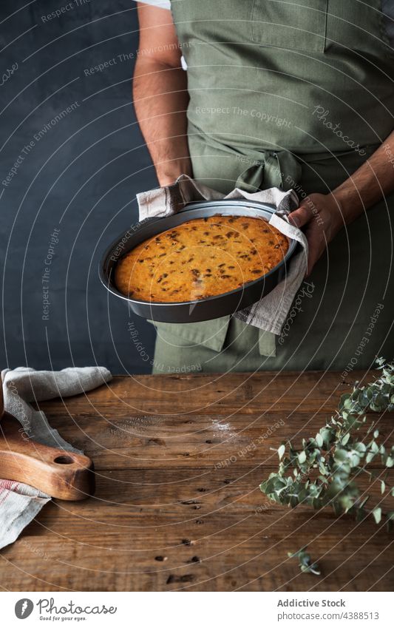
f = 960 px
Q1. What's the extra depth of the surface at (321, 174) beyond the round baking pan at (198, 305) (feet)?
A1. Around 1.1 ft

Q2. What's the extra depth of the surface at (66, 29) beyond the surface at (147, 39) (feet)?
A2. Around 1.1 ft

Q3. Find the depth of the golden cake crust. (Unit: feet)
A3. Around 4.5 ft

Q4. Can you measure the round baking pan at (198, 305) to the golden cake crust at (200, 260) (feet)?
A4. Around 0.5 ft

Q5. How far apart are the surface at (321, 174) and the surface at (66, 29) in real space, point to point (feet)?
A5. Around 2.6 ft

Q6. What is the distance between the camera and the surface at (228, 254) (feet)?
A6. Around 4.5 ft

